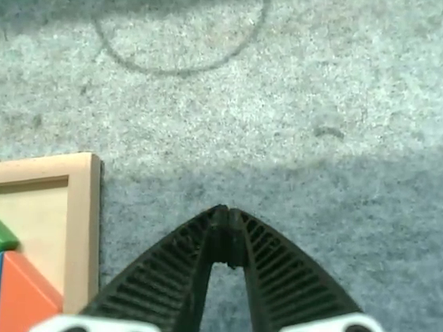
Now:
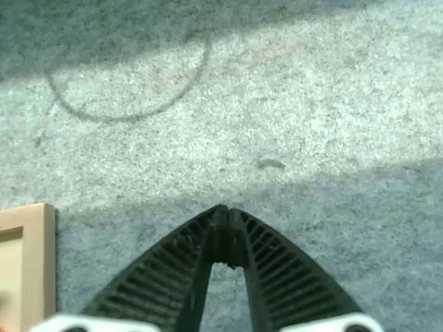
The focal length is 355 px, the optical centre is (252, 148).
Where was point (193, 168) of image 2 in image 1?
[246, 130]
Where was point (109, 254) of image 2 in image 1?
[156, 210]
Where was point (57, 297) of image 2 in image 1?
[101, 250]
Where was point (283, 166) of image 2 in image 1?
[342, 136]
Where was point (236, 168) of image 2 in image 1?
[292, 133]
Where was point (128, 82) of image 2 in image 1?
[180, 34]
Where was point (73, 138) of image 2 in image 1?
[121, 89]
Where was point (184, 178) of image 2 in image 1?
[236, 140]
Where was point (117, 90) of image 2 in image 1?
[167, 41]
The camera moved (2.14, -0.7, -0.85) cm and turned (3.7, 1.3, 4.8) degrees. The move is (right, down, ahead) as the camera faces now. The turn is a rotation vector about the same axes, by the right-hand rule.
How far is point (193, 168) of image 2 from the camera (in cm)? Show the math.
Same point in image 1: (246, 130)
Lens distortion: small
Without the rotation = (246, 130) rotated by (-3.7, -1.3, -4.8) degrees = (237, 154)
Parallax in x = 237 − 193 = 44 px
Pixels from centre = 237 − 252 = -15 px
Depth = (focal length × move right − pixels from centre × move ahead) ÷ parallax = (355 × 2.14 − (-15) × (-0.85)) ÷ 44 = (759.7 − 12.75) ÷ 44 = 746.95 ÷ 44 = 17.0 cm
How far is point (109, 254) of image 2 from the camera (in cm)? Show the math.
Same point in image 1: (156, 210)
Lens distortion: small
Without the rotation = (156, 210) rotated by (-3.7, -1.3, -4.8) degrees = (152, 243)
Parallax in x = 152 − 109 = 43 px
Pixels from centre = 152 − 252 = -100 px
Depth = (focal length × move right − pixels from centre × move ahead) ÷ parallax = (355 × 2.14 − (-100) × (-0.85)) ÷ 43 = (759.7 − 85) ÷ 43 = 674.7 ÷ 43 = 15.7 cm
